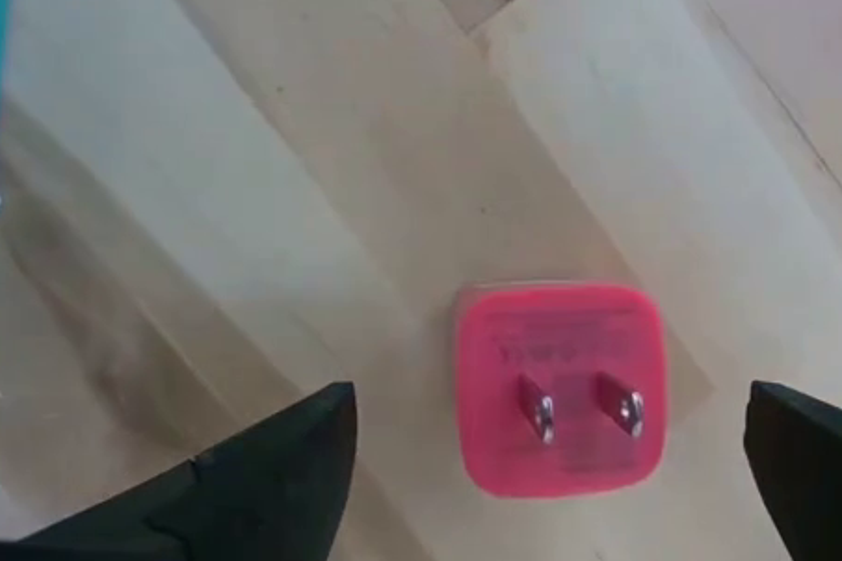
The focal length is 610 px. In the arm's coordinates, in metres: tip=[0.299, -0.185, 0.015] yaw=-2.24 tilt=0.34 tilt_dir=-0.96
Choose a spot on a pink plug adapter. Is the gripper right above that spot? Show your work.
Pink plug adapter: at (562, 387)
Going straight down, the gripper lands at: (566, 412)
Error right in the image ≈ -0.003 m
Error up in the image ≈ 0.007 m
Image right, in the arm's axes = (cos(yaw), sin(yaw)) = (cos(-2.24), sin(-2.24)) = (-0.620, -0.784)
Image up, in the arm's axes = (-sin(yaw), cos(yaw)) = (0.784, -0.620)
Move = error right * image right + error up * image up = -0.003 * (-0.620, -0.784) + 0.007 * (0.784, -0.620) = (0.007, -0.002) m
Goal = tip + move = (0.299, -0.185) + (0.007, -0.002) = (0.306, -0.187) m
Distance to move = sqrt(0.007^2 + (-0.002)^2) = 0.007 m
Lined up (within 0.02 m)? 0.007 < 0.02, so yes
